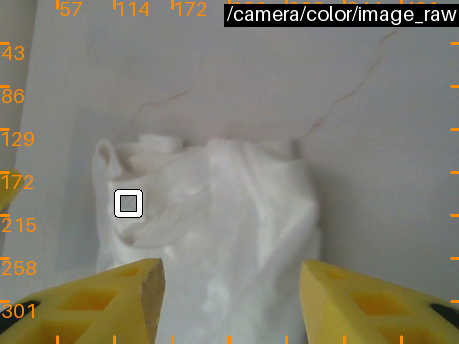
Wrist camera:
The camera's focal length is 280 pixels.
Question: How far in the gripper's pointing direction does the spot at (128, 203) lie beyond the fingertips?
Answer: 108 millimeters.

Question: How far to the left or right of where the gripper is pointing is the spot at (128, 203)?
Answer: Left: 78 millimeters.

